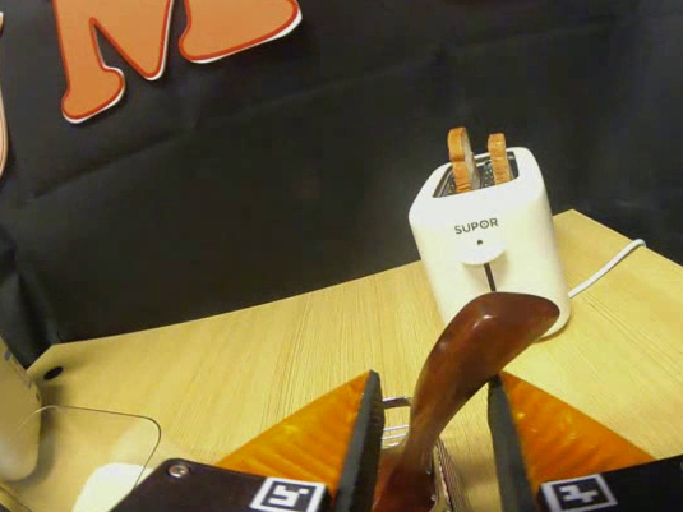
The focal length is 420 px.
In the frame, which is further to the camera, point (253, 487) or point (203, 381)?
point (203, 381)

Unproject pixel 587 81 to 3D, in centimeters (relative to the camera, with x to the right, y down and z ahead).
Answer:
(32.7, -26.5, 43.1)

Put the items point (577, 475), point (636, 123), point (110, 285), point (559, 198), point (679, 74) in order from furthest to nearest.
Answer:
point (110, 285) > point (559, 198) > point (636, 123) > point (679, 74) > point (577, 475)

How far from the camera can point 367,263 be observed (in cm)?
59.1

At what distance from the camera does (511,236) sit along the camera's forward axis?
0.301m

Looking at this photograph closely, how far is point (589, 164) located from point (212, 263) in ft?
1.907

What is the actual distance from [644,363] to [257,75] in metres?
0.527

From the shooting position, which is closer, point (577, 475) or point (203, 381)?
point (577, 475)

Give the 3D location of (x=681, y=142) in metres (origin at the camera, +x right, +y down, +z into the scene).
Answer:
(0.458, -0.164, 0.395)

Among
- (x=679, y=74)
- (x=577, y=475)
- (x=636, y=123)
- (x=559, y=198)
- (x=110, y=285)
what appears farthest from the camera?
(x=110, y=285)

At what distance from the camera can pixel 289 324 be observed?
1.833 feet

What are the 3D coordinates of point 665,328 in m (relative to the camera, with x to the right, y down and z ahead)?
(0.285, 0.089, 0.281)

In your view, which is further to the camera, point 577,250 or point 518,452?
point 577,250

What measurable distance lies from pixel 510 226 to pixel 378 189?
25.4 cm

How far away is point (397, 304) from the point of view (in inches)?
20.12

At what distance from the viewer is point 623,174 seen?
485 mm

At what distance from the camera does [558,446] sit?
0.291ft

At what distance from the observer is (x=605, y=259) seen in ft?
1.369

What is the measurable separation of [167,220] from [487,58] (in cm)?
49.2

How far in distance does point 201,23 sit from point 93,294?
52.4 cm

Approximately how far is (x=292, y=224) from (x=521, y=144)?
13.11 inches

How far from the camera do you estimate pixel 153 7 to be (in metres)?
0.380

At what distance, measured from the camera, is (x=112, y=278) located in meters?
0.609
